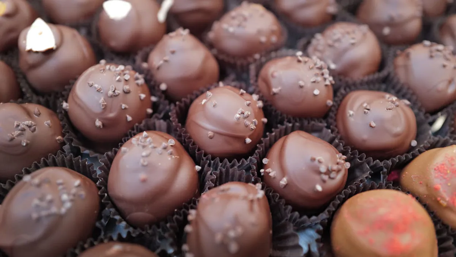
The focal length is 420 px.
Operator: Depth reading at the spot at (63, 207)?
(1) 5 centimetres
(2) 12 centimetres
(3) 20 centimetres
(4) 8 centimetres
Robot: 2
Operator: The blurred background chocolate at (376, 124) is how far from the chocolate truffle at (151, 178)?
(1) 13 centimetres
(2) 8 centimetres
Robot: 2
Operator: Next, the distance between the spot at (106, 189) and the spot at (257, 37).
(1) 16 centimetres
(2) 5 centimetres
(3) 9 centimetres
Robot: 3
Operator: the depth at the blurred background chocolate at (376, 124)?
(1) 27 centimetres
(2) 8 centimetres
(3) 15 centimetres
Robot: 3
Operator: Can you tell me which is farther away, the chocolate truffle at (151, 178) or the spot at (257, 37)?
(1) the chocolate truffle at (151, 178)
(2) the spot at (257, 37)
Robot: 2
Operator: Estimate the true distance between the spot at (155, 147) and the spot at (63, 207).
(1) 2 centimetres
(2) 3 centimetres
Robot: 2
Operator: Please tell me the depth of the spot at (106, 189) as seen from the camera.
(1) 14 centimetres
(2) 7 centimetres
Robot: 1
